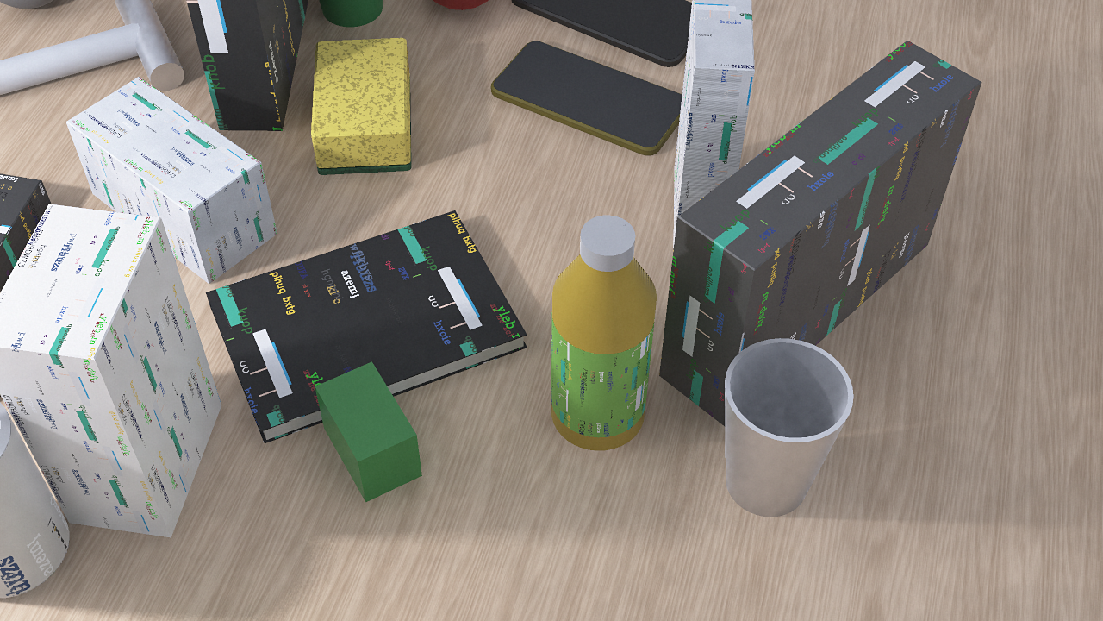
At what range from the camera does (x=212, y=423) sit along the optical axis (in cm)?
84.6

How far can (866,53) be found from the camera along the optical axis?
1083mm

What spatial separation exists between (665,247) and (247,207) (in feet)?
0.957

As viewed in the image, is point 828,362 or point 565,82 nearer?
point 828,362

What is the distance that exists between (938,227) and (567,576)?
388 millimetres

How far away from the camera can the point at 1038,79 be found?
106.4 centimetres

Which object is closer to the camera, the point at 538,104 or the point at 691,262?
the point at 691,262

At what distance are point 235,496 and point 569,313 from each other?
0.789 feet

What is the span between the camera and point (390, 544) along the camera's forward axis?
2.615ft

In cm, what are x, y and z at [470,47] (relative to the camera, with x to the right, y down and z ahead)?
(-6.5, -21.4, 108.5)

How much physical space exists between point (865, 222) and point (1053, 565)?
0.232 meters

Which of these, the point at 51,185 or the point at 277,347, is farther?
the point at 51,185

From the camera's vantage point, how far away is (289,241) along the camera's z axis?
37.40 inches

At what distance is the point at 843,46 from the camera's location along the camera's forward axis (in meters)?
1.089

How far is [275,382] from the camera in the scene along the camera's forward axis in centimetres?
85.4

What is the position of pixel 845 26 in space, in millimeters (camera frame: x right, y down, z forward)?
(243, -235, 1105)

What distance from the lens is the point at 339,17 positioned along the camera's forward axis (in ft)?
3.585
